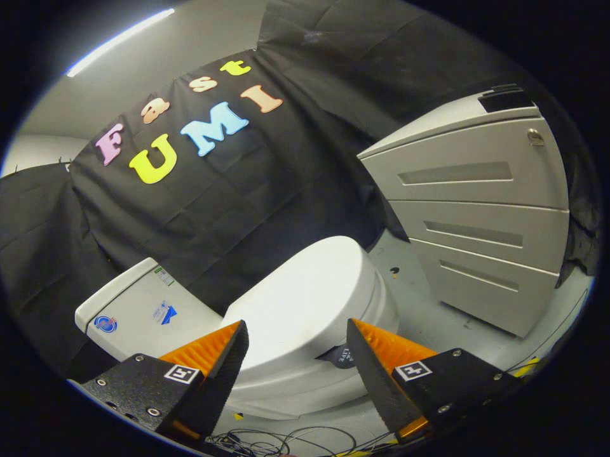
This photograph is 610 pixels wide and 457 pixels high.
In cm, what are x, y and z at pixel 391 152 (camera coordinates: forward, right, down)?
(29.7, 14.5, -14.5)

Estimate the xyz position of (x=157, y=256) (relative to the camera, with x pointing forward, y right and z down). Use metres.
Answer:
(0.948, -0.854, 0.180)

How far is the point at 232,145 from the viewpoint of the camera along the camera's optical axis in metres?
1.049

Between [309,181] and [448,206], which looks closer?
[448,206]

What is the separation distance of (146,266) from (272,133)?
1026mm

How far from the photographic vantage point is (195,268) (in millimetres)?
1051

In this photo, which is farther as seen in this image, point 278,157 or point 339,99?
point 278,157

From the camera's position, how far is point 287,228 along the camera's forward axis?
1.174 meters

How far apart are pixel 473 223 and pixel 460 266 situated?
168 mm

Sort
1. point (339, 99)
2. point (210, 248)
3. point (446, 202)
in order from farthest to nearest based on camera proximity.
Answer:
point (210, 248), point (339, 99), point (446, 202)

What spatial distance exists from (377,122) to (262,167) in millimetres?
682

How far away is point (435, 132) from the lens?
196 millimetres

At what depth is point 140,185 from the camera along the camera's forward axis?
908 mm

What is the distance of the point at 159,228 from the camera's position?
0.959 meters

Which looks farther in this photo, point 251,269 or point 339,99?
point 251,269

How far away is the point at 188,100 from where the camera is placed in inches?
36.79

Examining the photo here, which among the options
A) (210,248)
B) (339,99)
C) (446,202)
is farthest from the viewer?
(210,248)

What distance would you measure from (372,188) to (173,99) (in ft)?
5.107

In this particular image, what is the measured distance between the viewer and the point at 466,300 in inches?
15.19

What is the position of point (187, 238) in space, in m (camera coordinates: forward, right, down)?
(1.022, -0.662, 0.066)

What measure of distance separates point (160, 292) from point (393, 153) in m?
0.656

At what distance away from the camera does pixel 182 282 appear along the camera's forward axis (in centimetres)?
103.5

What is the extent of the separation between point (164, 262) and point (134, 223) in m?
0.336
